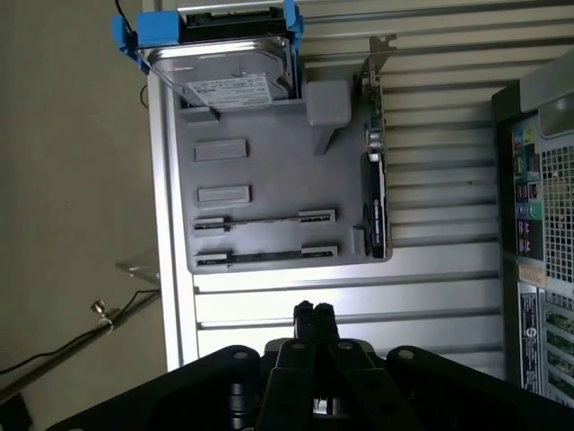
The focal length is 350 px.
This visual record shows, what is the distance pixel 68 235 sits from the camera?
126.3cm

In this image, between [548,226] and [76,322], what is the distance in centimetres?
143.2

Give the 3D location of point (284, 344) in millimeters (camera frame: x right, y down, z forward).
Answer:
(-1, 40, 113)

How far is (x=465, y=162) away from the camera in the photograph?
14.41 inches

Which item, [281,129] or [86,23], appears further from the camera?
[86,23]

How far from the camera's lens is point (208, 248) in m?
0.370

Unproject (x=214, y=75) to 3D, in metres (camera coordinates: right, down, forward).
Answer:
(-0.053, -0.107, 0.261)

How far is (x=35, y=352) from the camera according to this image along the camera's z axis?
4.223 feet

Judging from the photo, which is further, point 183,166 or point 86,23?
point 86,23

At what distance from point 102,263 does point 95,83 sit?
2.092 ft

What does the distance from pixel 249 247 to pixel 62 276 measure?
47.27 inches

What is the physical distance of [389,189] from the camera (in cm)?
37.3

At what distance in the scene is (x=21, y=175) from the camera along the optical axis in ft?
4.166

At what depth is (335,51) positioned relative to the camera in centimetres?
36.6

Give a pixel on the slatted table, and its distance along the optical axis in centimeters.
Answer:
(359, 295), 37.8 centimeters

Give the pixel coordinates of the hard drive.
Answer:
[225,85]

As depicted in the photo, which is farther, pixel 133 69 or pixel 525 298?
pixel 133 69

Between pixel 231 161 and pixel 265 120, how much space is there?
55mm

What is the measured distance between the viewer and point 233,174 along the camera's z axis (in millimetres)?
366
